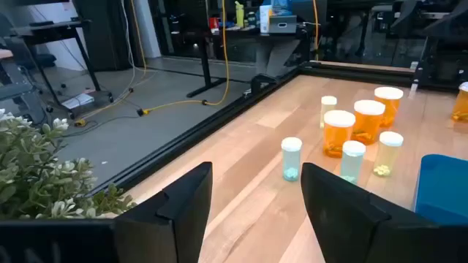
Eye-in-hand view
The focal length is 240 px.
Prompt: Approach-axis distance from fingertips to the blue bin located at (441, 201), please. In centimeters, please.
Response: 13.1

Prompt: In the camera's picture, would you move the gripper up or down to point at the blue bin?
Response: down

Prompt: distance gripper fingertips→the white cap located at (340, 119) in centimeters?
Response: 28.8

Prompt: Find the left/right offset of the small pale bottle located at (390, 139) relative to the tips of the gripper. In centimeters, please. Positive means right.
Response: 18.8

Prompt: do i go right to grab the blue bin? Reply YES or NO.
Response: YES

Prompt: what's the forward distance to the small pale bottle located at (390, 139) from the fingertips along the approach axis
In centimeters, please.
Response: 18.6

